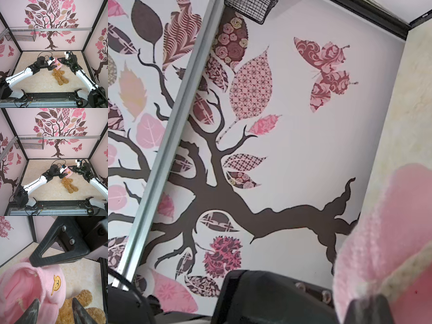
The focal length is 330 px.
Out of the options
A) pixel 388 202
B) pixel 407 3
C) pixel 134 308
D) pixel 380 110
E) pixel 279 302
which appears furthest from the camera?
pixel 380 110

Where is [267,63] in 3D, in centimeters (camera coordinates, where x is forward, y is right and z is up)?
(78.9, -0.2, 21.9)

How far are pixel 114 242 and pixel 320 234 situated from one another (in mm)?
417

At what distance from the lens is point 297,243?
826 millimetres

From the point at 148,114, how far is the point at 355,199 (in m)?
0.497

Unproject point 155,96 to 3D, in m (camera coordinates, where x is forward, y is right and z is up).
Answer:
(0.764, -0.221, 0.131)

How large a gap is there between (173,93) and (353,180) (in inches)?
17.73

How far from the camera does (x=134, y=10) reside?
74.9cm

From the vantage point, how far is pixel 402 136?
658mm

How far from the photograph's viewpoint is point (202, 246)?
0.799m

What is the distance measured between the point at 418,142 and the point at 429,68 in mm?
158

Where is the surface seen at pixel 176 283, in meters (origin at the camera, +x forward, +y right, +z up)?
(0.798, -0.176, -0.234)

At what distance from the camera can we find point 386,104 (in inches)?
32.65

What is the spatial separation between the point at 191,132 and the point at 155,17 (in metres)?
0.233

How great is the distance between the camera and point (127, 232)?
777 millimetres

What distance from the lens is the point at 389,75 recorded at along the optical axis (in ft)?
2.706

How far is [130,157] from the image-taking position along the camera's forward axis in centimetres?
76.8

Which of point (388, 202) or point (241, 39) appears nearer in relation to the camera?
point (388, 202)

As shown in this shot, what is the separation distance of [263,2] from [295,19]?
9.2 centimetres

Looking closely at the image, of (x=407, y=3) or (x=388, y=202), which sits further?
(x=407, y=3)

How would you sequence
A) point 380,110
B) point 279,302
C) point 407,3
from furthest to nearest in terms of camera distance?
point 380,110
point 407,3
point 279,302

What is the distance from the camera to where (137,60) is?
756mm
